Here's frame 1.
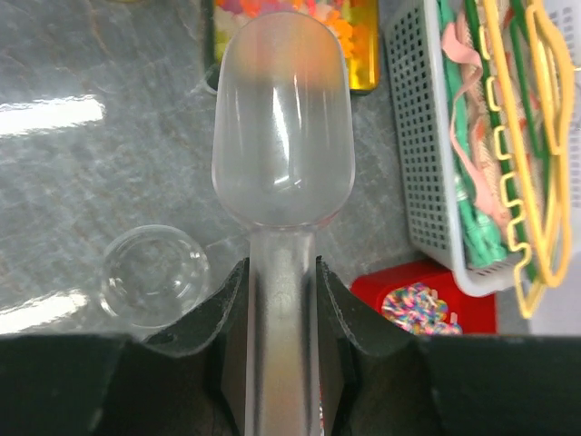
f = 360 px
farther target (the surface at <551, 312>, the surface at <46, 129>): the surface at <551, 312>
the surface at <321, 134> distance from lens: 14 cm
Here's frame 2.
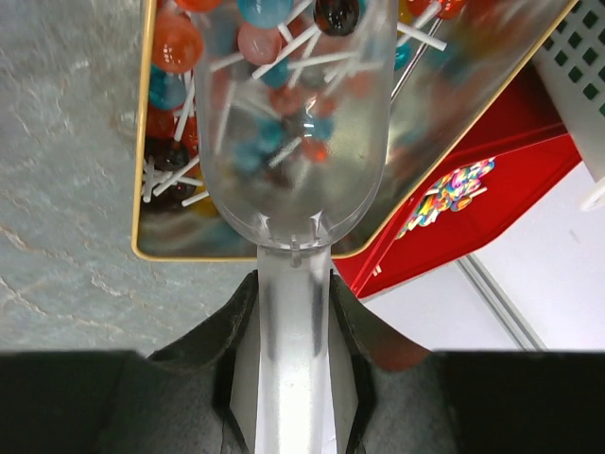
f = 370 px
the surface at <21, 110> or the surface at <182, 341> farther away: the surface at <21, 110>
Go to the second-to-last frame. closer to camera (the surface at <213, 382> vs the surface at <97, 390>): the surface at <97, 390>
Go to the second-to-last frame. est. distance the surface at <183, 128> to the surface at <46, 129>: 11 cm
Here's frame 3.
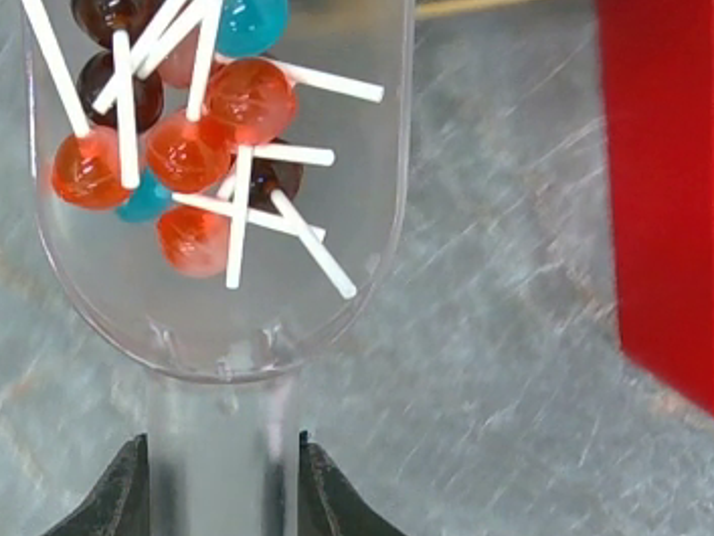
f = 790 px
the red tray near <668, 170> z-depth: 26 cm
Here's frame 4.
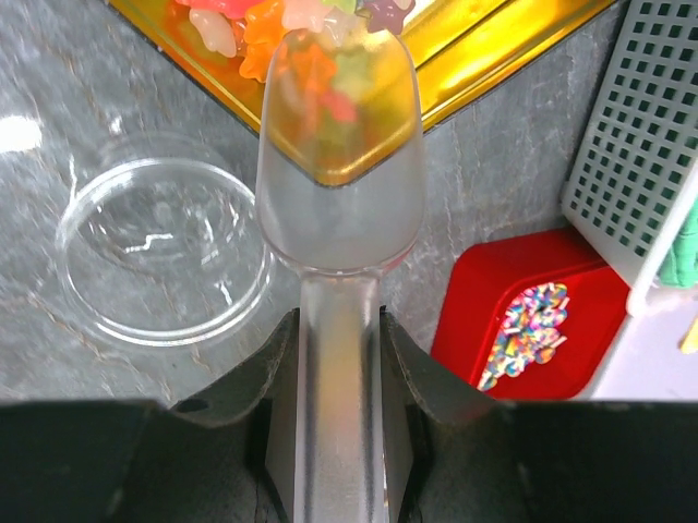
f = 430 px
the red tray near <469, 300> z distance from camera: 33 cm
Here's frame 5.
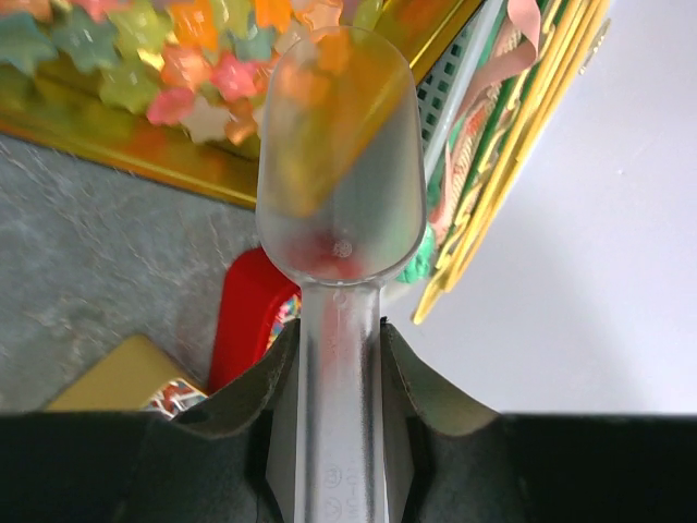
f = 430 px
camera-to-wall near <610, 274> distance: 49 cm
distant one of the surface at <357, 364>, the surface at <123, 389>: the surface at <123, 389>
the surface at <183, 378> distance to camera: 30 cm
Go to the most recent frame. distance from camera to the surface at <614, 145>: 44 cm
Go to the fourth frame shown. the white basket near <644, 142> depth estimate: 27 cm
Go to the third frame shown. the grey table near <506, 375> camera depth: 31 cm
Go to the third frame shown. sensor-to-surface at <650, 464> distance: 36 cm
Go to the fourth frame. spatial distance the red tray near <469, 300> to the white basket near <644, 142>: 16 cm
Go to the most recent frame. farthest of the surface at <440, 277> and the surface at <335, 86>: the surface at <440, 277>
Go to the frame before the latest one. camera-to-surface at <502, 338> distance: 38 cm
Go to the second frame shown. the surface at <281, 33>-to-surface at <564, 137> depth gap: 20 cm
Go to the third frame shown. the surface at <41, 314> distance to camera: 24 cm
